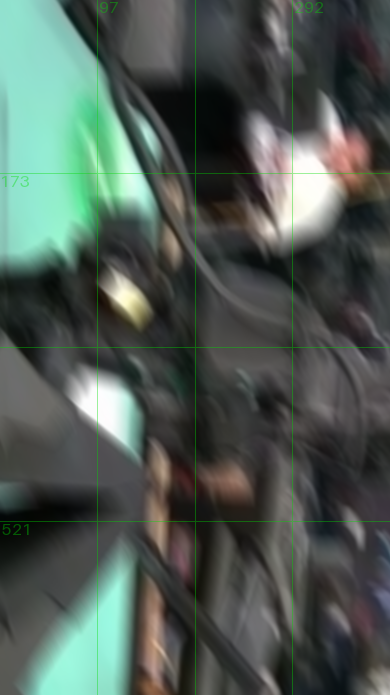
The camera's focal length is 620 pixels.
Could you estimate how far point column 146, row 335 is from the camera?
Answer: 38 cm.
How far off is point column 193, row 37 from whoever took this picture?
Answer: 365 cm.
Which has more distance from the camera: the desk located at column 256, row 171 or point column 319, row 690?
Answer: Point column 319, row 690.
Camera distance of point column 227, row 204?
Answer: 267 cm.
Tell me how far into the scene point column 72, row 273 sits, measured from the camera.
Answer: 38 cm.
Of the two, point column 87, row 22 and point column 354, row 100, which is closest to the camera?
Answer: Point column 87, row 22.
